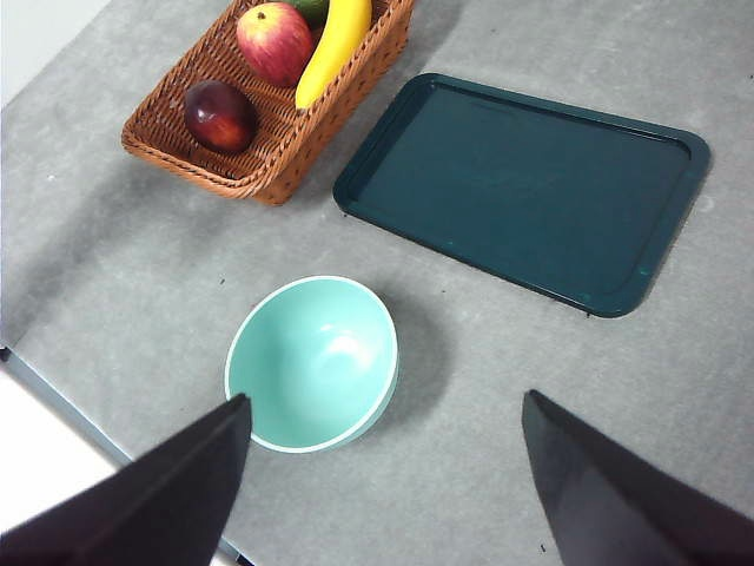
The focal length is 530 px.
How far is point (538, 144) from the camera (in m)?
0.44
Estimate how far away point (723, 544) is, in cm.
6.6
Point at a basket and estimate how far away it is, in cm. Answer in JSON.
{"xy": [268, 171], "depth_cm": 42.6}
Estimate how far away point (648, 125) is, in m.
0.41
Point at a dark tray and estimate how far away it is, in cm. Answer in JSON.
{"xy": [561, 199], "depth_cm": 40.7}
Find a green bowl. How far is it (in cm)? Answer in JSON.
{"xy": [312, 356], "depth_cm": 40.6}
